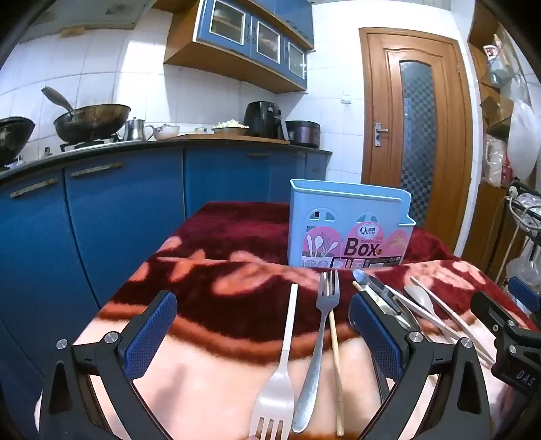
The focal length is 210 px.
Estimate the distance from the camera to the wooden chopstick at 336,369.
4.9 inches

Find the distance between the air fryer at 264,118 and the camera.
44.6 inches

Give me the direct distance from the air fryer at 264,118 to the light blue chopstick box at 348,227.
44.1 inches

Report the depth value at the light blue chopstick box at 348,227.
9.7 inches

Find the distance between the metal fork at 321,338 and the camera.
5.9 inches

